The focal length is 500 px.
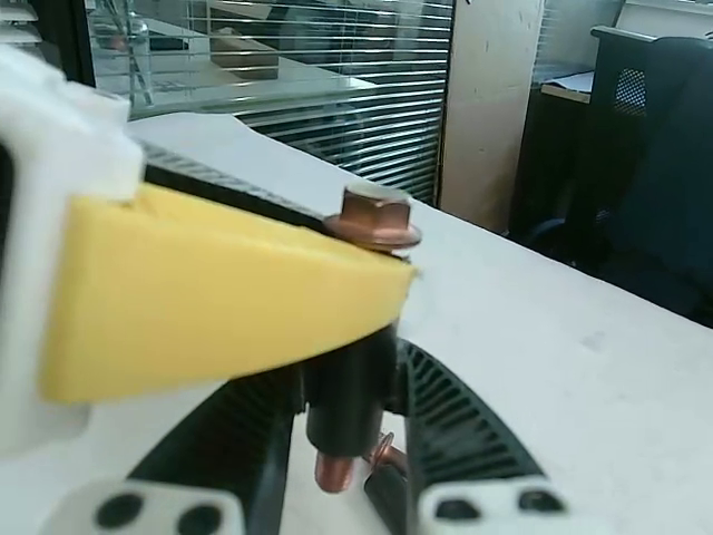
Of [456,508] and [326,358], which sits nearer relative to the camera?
[456,508]

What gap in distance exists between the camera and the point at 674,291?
1.525ft

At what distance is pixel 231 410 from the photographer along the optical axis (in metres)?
0.099

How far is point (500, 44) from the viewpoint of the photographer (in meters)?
1.500

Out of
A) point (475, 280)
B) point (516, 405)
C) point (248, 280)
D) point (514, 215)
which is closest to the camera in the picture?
point (248, 280)

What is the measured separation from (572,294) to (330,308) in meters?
0.399

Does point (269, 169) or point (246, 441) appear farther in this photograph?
point (269, 169)

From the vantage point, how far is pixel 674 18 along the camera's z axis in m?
1.871

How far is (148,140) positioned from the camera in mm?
667

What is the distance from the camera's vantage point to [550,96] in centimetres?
185.6

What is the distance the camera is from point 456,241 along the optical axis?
50.9cm

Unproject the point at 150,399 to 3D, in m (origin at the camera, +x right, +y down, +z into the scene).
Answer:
(-0.121, 0.073, 0.282)

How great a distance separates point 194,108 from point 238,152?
244mm

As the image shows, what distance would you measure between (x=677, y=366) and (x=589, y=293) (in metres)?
0.098

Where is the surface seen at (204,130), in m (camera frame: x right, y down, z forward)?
(-0.237, -0.199, 0.734)

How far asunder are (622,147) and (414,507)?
0.570 m

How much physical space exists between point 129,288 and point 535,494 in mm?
65

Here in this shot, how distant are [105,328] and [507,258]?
460mm

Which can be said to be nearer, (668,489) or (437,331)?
(668,489)

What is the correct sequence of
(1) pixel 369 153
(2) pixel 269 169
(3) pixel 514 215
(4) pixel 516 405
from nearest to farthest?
(4) pixel 516 405
(2) pixel 269 169
(1) pixel 369 153
(3) pixel 514 215

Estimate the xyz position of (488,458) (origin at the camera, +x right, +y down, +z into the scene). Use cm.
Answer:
(2.1, 3.3, 8.7)

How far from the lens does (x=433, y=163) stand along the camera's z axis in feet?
4.732

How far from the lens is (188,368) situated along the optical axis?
0.068m
